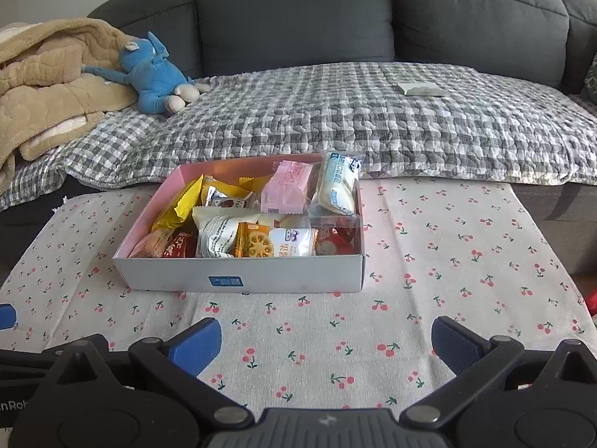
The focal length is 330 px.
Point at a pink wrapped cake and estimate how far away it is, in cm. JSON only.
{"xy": [288, 189], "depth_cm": 28.4}
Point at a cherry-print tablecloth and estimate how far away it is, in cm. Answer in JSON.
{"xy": [460, 261], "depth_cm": 31.1}
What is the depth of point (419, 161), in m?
0.413
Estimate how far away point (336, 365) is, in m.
0.236
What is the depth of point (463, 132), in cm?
42.0
